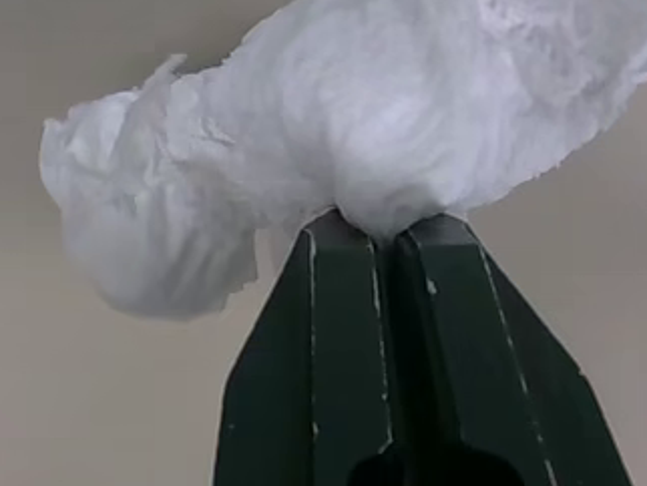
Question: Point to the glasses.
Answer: no glasses visible

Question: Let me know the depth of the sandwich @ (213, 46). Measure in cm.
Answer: not in view

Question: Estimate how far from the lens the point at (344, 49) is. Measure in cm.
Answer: 8.9

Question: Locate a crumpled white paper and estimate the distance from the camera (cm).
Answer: (374, 99), 8.7 cm

